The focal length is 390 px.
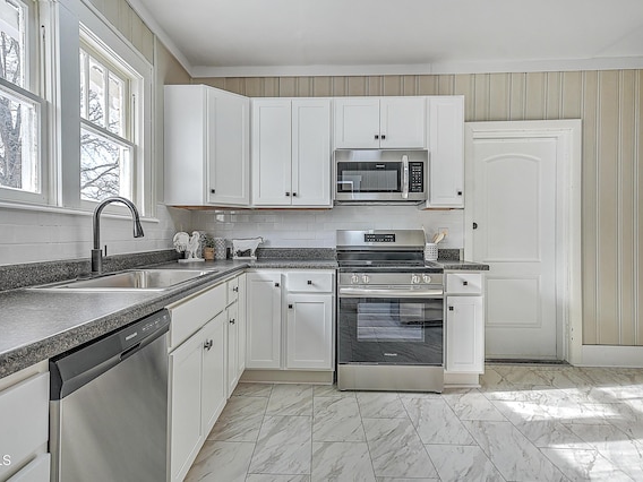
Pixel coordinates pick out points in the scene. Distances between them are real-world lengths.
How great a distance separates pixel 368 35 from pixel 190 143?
155cm

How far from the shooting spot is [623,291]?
10.9ft

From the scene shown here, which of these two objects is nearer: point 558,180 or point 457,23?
point 457,23

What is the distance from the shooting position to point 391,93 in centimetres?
342

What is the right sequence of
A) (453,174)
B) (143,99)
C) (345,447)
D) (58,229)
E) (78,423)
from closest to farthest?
(78,423) < (58,229) < (345,447) < (143,99) < (453,174)

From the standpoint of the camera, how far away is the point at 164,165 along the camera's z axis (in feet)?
9.56

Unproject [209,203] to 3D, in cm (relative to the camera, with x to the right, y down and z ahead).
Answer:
(-84, -29, 292)

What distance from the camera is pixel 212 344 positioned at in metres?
1.98

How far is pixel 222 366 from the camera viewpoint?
2184 mm

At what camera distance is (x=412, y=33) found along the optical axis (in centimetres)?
287

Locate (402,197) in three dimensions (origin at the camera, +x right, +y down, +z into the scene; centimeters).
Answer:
(63, -34, 304)

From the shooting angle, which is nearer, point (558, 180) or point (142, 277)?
point (142, 277)

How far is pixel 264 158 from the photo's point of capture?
10.3ft

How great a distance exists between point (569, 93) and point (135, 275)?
368 cm

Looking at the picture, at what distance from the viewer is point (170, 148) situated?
2.91 m

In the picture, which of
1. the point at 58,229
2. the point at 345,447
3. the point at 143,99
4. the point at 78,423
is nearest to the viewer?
the point at 78,423

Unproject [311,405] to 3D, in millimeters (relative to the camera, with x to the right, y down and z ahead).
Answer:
(-65, 1079, 2544)

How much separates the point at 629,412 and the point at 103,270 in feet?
10.6

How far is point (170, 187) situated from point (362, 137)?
1.55 meters

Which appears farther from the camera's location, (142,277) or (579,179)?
(579,179)

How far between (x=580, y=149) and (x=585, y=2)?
3.99ft

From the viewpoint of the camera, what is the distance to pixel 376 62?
334 cm

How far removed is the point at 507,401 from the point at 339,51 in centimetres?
288
